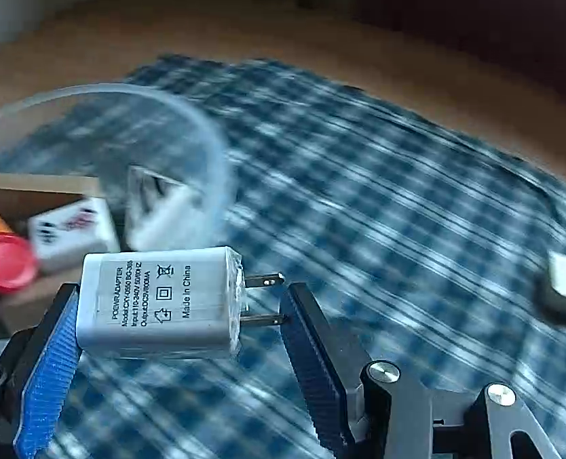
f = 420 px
Query: depth check: the surface at <76, 56> vs the surface at <179, 269>, which is farther
A: the surface at <76, 56>
B: the surface at <179, 269>
Result: A
Query: Is the surface at <429, 209> at a shallower depth than the surface at <206, 211>?
A: Yes
B: No
Result: B
Query: For this image, is the camera closer to the surface at <394, 66> or not, when compared with the surface at <76, 444>?
A: No
B: Yes
Result: A
Query: The surface at <278, 135> — depth?
A: 15 centimeters
B: 63 centimeters
C: 30 centimeters
D: 7 centimeters
Result: C
